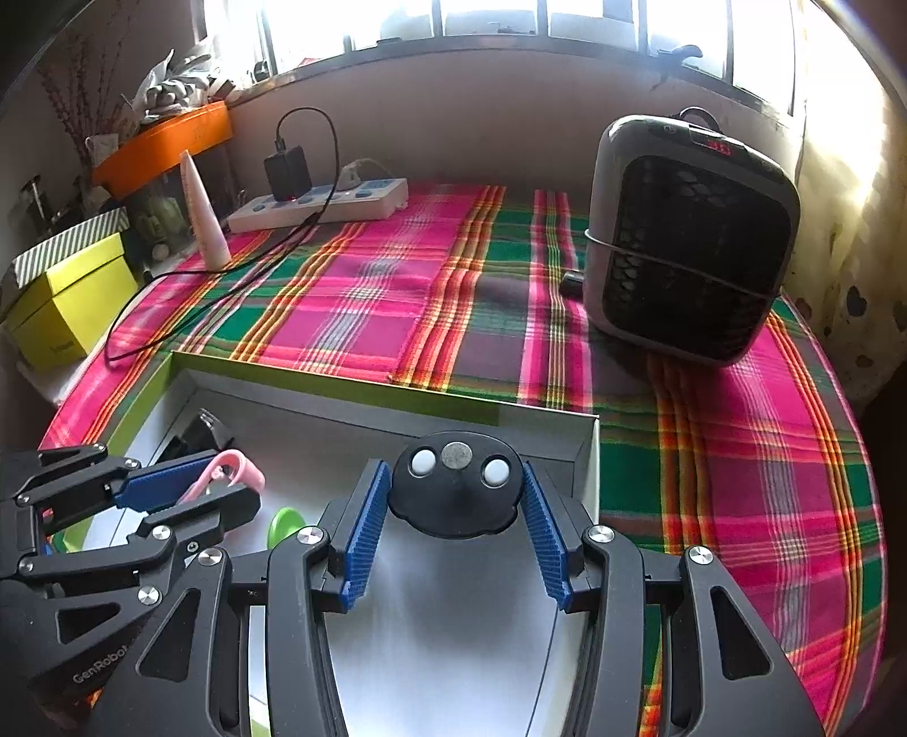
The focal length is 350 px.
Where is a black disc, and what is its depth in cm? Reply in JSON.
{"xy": [448, 502], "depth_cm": 10.8}
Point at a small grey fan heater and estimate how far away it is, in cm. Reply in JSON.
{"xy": [694, 218], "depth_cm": 11.9}
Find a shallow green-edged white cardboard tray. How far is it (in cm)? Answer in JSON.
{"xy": [454, 640], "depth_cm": 10.1}
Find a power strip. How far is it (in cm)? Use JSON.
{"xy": [376, 198], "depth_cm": 32.4}
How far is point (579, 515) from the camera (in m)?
0.086
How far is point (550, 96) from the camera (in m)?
0.324
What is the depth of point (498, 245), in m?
0.281
